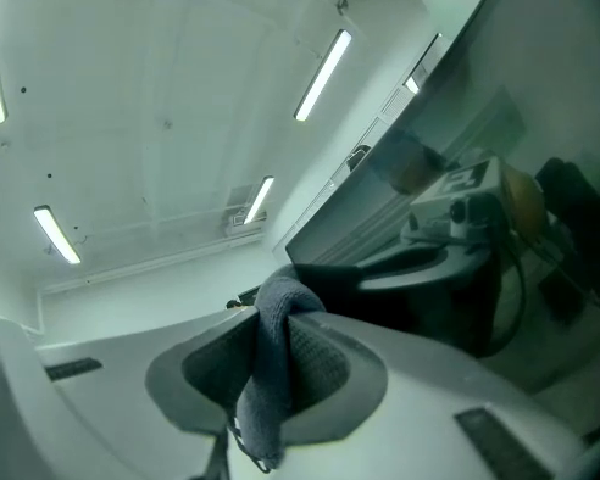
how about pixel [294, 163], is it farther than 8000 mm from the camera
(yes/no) No
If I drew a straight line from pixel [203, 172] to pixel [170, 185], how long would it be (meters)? That's roughly 0.604 m.
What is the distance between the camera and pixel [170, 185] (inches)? About 96.0 in.
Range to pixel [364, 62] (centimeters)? Around 190.0 cm.
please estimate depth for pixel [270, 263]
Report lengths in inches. Maybe 179.7 in.
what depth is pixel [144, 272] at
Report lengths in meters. Roughly 2.804 m.
